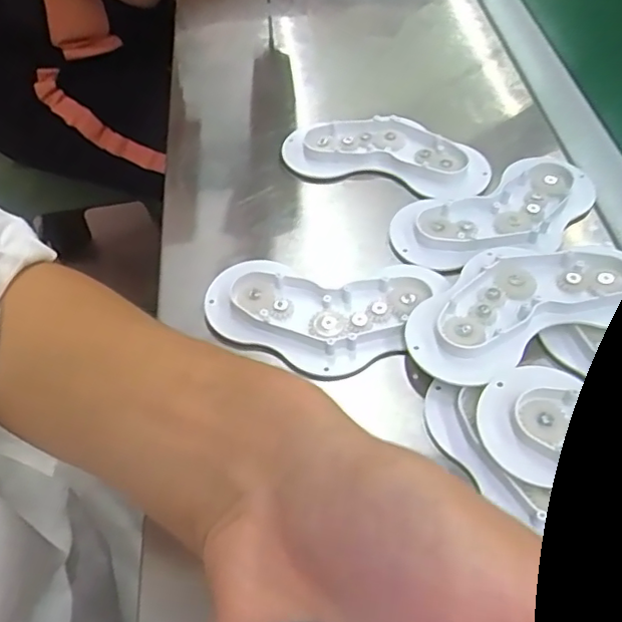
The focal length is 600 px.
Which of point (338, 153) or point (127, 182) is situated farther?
point (127, 182)

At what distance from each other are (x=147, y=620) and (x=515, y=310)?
0.271 metres

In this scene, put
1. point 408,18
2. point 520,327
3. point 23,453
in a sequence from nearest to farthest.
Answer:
1. point 520,327
2. point 23,453
3. point 408,18

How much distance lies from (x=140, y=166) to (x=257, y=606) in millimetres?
691

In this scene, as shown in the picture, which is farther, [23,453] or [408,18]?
[408,18]

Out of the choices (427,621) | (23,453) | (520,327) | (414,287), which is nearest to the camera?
(427,621)

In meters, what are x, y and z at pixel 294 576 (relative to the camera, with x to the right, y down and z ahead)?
(-0.004, 0.063, 0.143)

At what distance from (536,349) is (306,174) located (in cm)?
20.2

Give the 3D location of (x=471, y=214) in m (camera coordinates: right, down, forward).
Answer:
(0.107, -0.065, 0.402)

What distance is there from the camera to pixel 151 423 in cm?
19.5

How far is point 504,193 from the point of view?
40.6 centimetres

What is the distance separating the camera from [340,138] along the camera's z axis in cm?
45.1

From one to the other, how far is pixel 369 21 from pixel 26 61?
0.412 meters

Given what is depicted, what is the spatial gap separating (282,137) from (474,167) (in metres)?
0.147

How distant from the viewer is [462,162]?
426mm

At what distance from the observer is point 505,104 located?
0.676m

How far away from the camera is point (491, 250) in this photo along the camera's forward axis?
37.2 cm

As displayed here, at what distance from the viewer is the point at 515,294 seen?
1.147 feet

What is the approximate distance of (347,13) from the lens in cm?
64.9

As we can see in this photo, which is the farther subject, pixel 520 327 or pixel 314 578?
pixel 520 327

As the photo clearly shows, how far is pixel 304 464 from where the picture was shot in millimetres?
146

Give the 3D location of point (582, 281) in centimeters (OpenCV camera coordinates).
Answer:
(15.8, -1.7, 35.0)

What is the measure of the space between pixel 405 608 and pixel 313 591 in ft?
0.085
